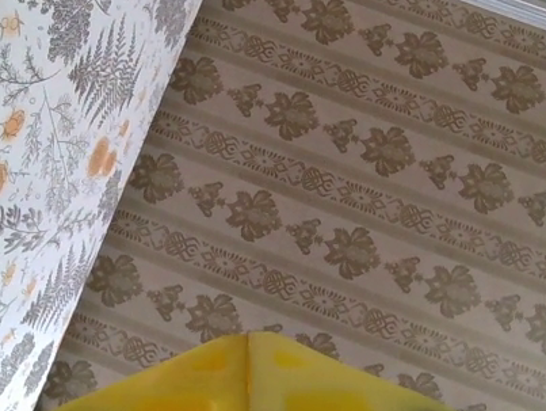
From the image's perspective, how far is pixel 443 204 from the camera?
70.2 centimetres

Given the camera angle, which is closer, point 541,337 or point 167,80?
point 167,80

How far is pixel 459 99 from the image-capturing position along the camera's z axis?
71.2 cm

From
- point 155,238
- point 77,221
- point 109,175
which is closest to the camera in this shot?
point 77,221

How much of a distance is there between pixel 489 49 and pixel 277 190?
0.348m

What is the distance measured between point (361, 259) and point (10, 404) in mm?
430

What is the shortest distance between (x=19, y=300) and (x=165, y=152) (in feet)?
0.988

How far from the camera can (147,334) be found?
66.9cm

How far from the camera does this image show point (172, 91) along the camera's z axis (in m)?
0.694

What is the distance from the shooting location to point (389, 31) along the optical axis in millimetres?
714

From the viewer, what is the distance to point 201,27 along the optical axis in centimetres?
70.2

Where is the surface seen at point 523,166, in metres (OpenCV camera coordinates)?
(0.329, -0.053, 0.710)

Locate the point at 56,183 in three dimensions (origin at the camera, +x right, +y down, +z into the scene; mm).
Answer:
(-176, -18, 417)

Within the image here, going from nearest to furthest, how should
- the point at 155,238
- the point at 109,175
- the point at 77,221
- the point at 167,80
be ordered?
the point at 77,221, the point at 109,175, the point at 167,80, the point at 155,238

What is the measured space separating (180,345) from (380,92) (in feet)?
1.373

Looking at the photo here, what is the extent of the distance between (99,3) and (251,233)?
38.1cm

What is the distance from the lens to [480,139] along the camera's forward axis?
71.0cm

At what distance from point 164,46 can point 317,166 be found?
0.253 meters

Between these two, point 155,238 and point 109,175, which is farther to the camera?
point 155,238

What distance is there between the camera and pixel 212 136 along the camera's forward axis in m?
0.692

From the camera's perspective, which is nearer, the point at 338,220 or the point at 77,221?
the point at 77,221

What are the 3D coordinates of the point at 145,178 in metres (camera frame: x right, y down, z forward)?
(-0.167, -0.036, 0.683)

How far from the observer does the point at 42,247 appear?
440mm
